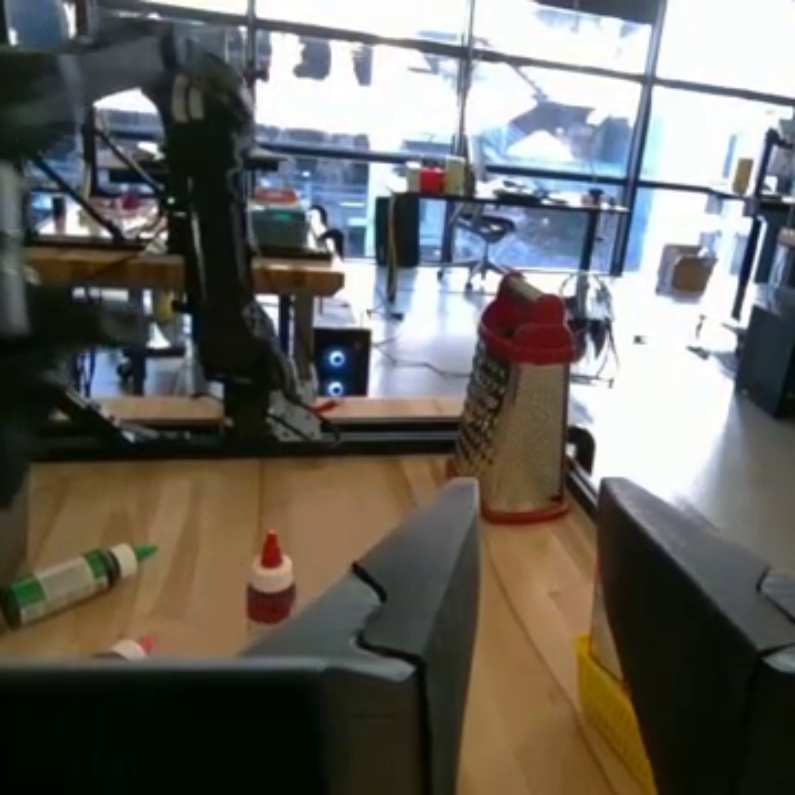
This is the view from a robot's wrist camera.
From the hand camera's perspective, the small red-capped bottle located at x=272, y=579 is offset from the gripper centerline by 24 centimeters down.
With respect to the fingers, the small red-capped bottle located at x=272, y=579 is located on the left.
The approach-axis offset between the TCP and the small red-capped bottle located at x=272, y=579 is 32 centimeters.
